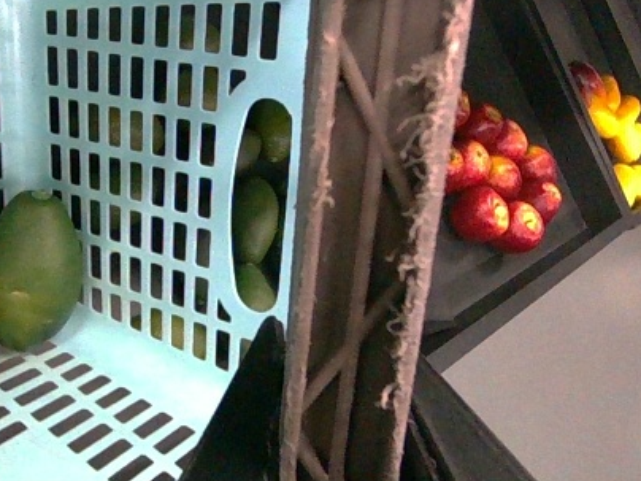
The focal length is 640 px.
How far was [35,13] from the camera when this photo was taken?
0.323m

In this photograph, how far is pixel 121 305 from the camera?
1.164 feet

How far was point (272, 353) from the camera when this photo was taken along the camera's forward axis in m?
0.083

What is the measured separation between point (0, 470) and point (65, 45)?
0.209m

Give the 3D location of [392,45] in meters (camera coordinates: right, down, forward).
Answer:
(0.007, -0.019, 0.062)

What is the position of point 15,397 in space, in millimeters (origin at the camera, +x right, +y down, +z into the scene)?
(-151, 78, 303)

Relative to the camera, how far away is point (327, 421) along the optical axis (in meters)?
0.070

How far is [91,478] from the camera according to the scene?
272mm

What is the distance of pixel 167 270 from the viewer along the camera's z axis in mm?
329

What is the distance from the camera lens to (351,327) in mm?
68

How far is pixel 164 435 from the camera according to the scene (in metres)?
0.299

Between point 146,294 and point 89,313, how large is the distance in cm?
5.0

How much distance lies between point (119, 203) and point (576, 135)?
85.6cm

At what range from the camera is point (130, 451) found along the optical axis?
0.946ft

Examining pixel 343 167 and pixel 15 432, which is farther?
pixel 15 432

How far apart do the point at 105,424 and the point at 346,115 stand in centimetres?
27.7

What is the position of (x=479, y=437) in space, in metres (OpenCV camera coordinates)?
(0.017, 0.022, 0.073)

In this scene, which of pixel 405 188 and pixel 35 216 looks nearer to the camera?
pixel 405 188

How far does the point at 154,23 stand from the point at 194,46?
0.026 meters

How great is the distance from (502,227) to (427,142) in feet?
2.707
